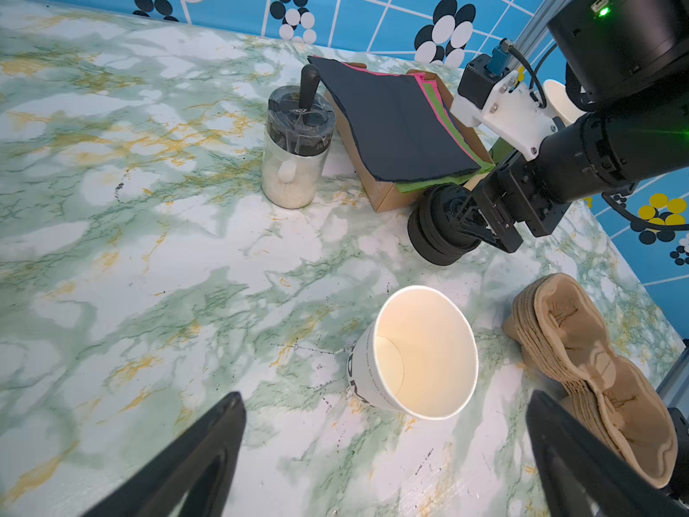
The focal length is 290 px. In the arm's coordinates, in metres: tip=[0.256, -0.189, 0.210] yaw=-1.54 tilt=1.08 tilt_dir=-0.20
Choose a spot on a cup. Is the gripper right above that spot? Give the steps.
Cup: pixel (423, 353)
Spot straight below the gripper: (289, 427)
Offset right in the image ≈ 0.109 m
Offset up in the image ≈ 0.055 m
Image right, in the arm's axes = (cos(yaw), sin(yaw)) = (cos(-1.54), sin(-1.54)) = (0.031, -1.000)
Image up, in the arm's axes = (-sin(yaw), cos(yaw)) = (1.000, 0.031)
Move = offset right × image right + offset up × image up = 0.109 × (0.031, -1.000) + 0.055 × (1.000, 0.031) = (0.058, -0.107) m
Target = tip + move = (0.256, -0.189) + (0.058, -0.107) = (0.314, -0.296) m
Length of the move = √(0.058² + (-0.107)²) = 0.122 m
Lined up (within 0.02 m)? 0.122 ≥ 0.02, so no
